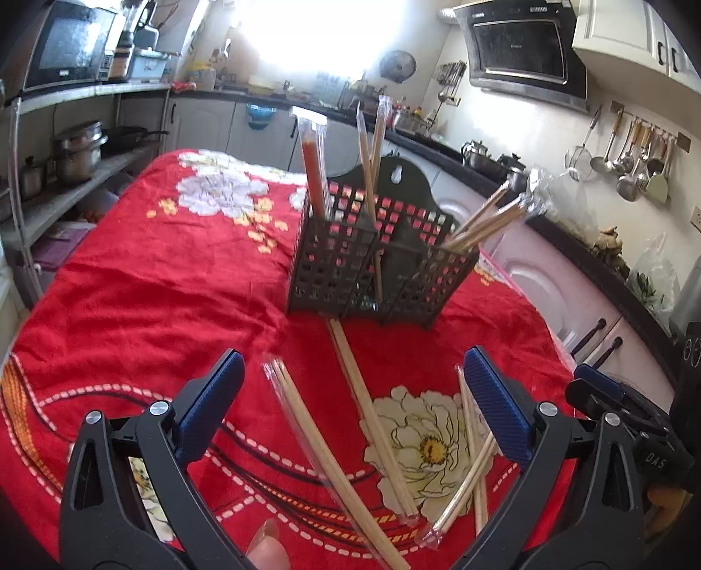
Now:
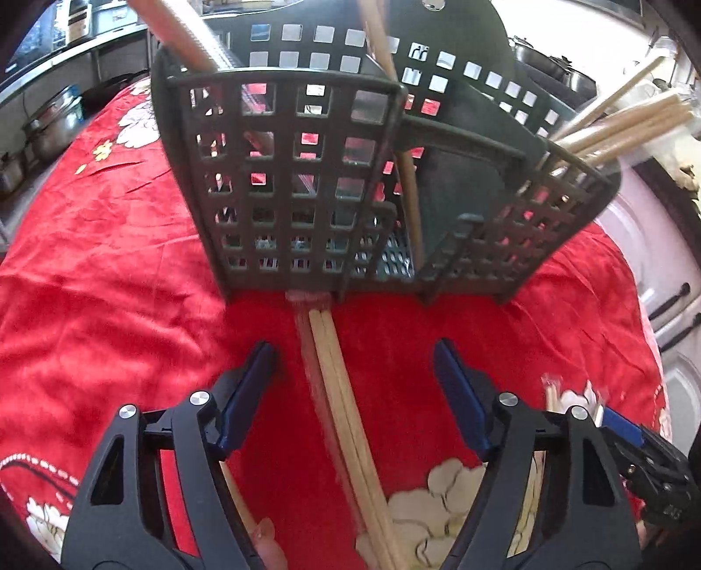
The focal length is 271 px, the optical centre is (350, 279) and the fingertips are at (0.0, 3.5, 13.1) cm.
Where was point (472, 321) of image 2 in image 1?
[410, 334]
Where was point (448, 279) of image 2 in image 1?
[394, 311]
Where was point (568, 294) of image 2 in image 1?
[473, 327]
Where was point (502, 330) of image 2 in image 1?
[427, 340]
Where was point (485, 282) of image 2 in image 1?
[414, 314]
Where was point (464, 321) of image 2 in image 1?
[404, 333]
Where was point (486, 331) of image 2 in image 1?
[417, 339]
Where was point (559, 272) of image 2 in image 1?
[466, 314]
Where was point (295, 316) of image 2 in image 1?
[323, 321]
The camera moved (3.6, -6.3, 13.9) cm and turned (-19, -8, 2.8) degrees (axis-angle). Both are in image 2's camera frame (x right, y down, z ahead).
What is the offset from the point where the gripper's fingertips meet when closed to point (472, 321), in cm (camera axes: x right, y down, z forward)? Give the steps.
In image 1: (410, 334)
Lens distortion: small
Corrected for the turn = (410, 334) rotated by (19, 8, -2.8) degrees = (451, 239)
Parallax in y = 239 - 321 = -82 px
Pixels from centre = 239 - 279 = -40 px
Depth = (focal length * move down - pixels from centre * move ahead) / parallax = (271 * (-6.3) - (-40) * 13.9) / (-82) = (-1707.3 - (-556)) / (-82) = -1151.3 / (-82) = 14.0 cm
Right of the camera: about 6.9 cm
Down from the camera: about 2.4 cm
From the fingertips = (right, down, depth) - fingertips = (6.9, 2.4, 14.0) - (0.0, 3.5, 13.1) = (6.9, -1.1, 0.9) cm
Between the fingers? no
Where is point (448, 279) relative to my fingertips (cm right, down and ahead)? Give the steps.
In image 1: (394, 311)
Lens distortion: small
Corrected for the turn = (394, 311) rotated by (19, 8, -2.8) degrees = (435, 216)
Parallax in y = 216 - 279 = -63 px
Pixels from centre = 216 - 279 = -63 px
Depth = (focal length * move down - pixels from centre * move ahead) / parallax = (271 * (-6.3) - (-63) * 13.9) / (-63) = (-1707.3 - (-875.7)) / (-63) = -831.6 / (-63) = 13.2 cm
Right of the camera: about 5.0 cm
Down from the camera: about 0.0 cm
From the fingertips = (right, down, depth) - fingertips = (5.0, 0.0, 13.2) - (0.0, 3.5, 13.1) = (5.0, -3.5, 0.1) cm
Between the fingers? no
